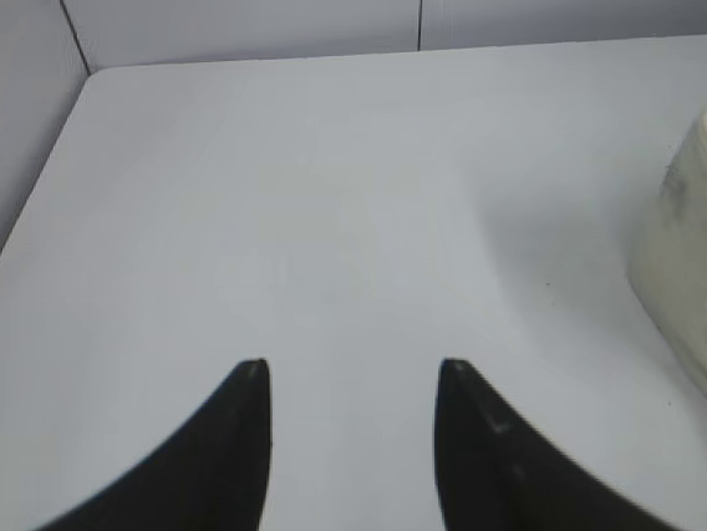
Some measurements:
What distance separates pixel [283, 397] from the camera? A rough figure will do.
Answer: ~41 centimeters
What's the depth to pixel [527, 339]? A rough figure will do.
Answer: ~44 centimeters
does pixel [528, 460] sit closer to the lens than pixel [369, 161] does
Answer: yes
How far is pixel [527, 339] to pixel [192, 220]? A rough figure will do.
Answer: ~29 centimeters
Please compare pixel [408, 509] and pixel [192, 220] and say which is nearer to the camera.
Answer: pixel [408, 509]
what is distance of pixel [354, 69] to the camera
A rough figure will do.
Answer: ~69 centimeters
